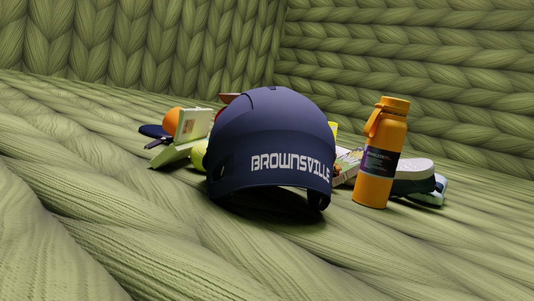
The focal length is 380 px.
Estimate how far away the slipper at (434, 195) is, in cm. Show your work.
Opposite edges: (408, 194), (442, 204)
True size parallel to the image plane ~ 9.5 cm
Size in the image = sqrt((442 - 408)**2 + (204 - 194)**2) = 35 px
Distance = focal length * true size / size in the image = 380 * 9.5 / 35 = 103.1 cm
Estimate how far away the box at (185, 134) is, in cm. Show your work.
Opposite edges: (176, 107), (155, 168)
True size parallel to the image plane ~ 13.7 cm
Size in the image = sqrt((176 - 155)**2 + (168 - 107)**2) = 65 px
Distance = focal length * true size / size in the image = 380 * 13.7 / 65 = 80.1 cm
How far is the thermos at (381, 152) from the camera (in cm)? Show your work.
Opposite edges: (394, 97), (364, 206)
True size parallel to the image plane ~ 24.0 cm
Size in the image = sqrt((394 - 364)**2 + (206 - 97)**2) = 113 px
Distance = focal length * true size / size in the image = 380 * 24.0 / 113 = 80.7 cm
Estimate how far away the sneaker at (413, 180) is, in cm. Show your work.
Opposite edges: (391, 186), (445, 186)
True size parallel to the image plane ~ 13.1 cm
Size in the image = 445 - 391 = 54 px
Distance = focal length * true size / size in the image = 380 * 13.1 / 54 = 92.2 cm
